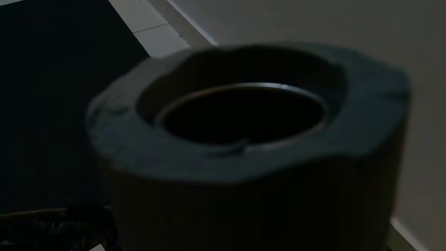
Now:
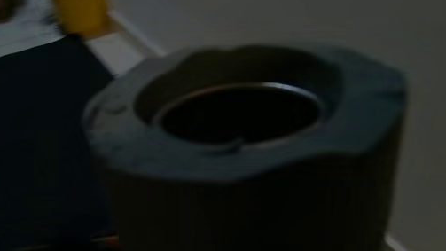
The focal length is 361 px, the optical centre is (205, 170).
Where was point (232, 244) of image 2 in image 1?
on the gripper
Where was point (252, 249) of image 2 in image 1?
on the gripper
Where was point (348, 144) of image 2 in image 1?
on the gripper
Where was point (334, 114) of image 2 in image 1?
on the gripper
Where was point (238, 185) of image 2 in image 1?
on the gripper
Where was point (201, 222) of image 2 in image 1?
on the gripper
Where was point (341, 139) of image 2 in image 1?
on the gripper
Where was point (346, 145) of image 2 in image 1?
on the gripper
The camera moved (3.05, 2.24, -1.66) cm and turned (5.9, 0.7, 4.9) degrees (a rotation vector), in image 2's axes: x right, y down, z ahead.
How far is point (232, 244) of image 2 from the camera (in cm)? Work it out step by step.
Match in image 1: it moves with the camera, so can't triangulate
Depth ≈ 6.0 cm
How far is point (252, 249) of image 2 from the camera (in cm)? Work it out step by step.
Match in image 1: it moves with the camera, so can't triangulate
Depth ≈ 6.0 cm
